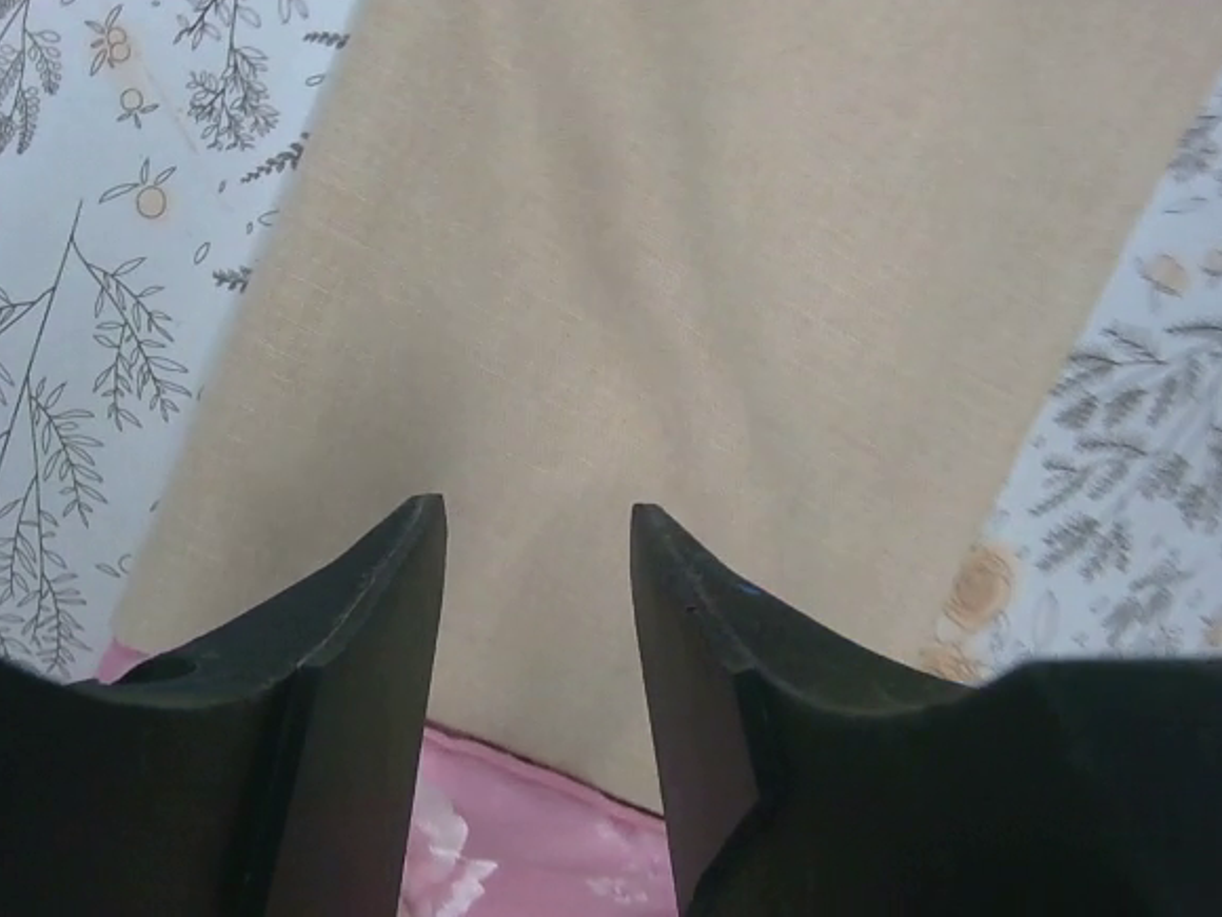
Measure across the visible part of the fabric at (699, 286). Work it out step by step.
Physical size ≈ 24.1 cm
Edge pixels: (315, 132), (1028, 419)
Apparent size = sqrt((1028 - 315)^2 + (419 - 132)^2) = 769 px
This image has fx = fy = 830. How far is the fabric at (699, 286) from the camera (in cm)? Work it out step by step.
Depth = focal length * physical size / apparent size = 830 * 24.1 / 769 = 26.0 cm
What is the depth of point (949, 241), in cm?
25.8
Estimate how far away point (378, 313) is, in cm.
24.1
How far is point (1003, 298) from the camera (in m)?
0.26
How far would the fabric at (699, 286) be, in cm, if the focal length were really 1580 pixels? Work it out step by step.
Depth = focal length * physical size / apparent size = 1580 * 24.1 / 769 = 49.5 cm
